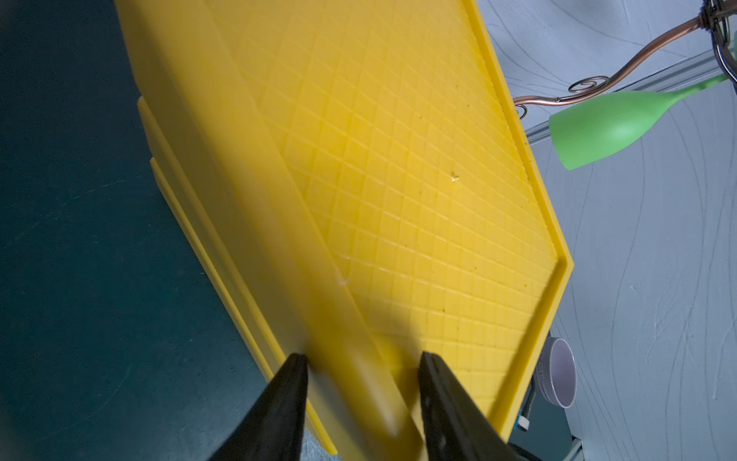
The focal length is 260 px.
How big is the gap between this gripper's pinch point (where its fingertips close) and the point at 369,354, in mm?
25

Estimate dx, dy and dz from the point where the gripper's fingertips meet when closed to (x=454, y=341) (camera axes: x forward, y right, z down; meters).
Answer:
(0.012, 0.037, -0.004)

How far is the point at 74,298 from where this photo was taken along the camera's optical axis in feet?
0.63

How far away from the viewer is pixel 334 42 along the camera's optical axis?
9.7 centimetres

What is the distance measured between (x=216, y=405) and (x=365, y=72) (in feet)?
0.91

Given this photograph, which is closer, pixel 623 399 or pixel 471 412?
pixel 471 412

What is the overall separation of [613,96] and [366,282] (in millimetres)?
411

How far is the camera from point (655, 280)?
1.704 ft

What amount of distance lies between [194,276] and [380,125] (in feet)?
0.74

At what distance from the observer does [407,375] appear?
9.1 centimetres

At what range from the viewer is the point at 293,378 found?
81mm

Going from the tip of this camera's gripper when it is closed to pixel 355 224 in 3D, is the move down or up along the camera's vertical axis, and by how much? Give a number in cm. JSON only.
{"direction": "up", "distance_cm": 5.0}

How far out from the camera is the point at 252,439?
0.197 ft

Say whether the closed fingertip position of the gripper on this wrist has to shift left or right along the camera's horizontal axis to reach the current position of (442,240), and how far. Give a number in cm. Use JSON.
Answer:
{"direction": "right", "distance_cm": 3.3}

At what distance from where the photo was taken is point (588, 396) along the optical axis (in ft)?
1.98

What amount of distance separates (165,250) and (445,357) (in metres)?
0.24

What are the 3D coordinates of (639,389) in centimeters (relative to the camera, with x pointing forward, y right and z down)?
(54.0, 57.4, 32.6)

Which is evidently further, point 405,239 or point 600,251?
point 600,251

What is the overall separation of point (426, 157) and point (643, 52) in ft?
0.97

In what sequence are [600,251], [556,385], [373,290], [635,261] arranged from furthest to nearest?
[600,251]
[635,261]
[556,385]
[373,290]

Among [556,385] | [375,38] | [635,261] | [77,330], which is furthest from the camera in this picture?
[635,261]

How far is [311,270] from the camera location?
0.07 metres

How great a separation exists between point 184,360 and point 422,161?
252mm

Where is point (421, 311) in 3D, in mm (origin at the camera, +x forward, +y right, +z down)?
(100, 21, 32)

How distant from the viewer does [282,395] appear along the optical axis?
7.3 centimetres

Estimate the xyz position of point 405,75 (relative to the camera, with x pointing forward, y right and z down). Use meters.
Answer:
(0.118, 0.018, -0.064)
